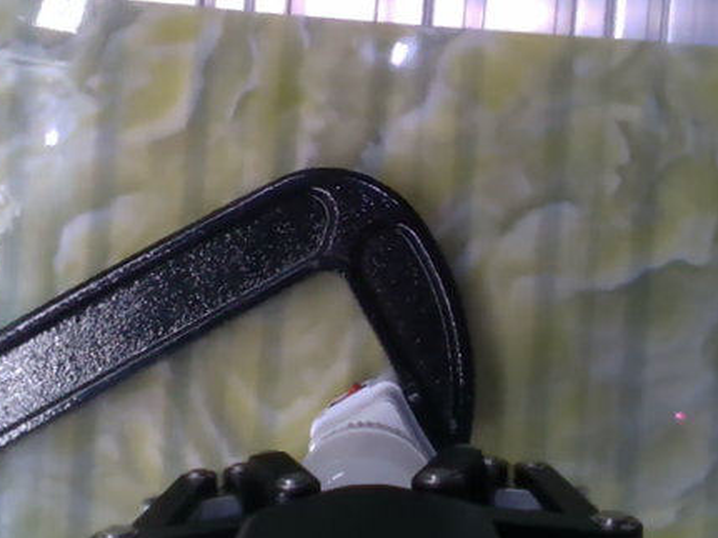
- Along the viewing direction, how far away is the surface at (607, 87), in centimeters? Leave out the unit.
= 32.4
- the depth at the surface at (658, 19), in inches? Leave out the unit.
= 12.7
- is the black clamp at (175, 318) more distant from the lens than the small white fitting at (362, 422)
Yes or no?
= Yes.
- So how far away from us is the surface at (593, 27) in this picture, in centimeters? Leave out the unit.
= 32.5
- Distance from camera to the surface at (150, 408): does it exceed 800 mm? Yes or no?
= No.
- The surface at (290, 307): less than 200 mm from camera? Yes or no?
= No.
